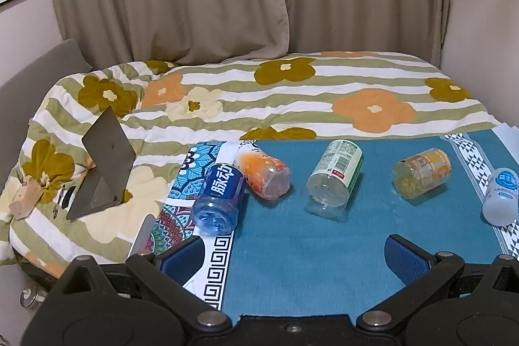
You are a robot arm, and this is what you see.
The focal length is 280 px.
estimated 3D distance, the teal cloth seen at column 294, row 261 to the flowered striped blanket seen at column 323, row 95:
78.4 centimetres
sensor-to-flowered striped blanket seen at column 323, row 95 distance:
100.9 centimetres
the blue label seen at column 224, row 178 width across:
4.5 centimetres
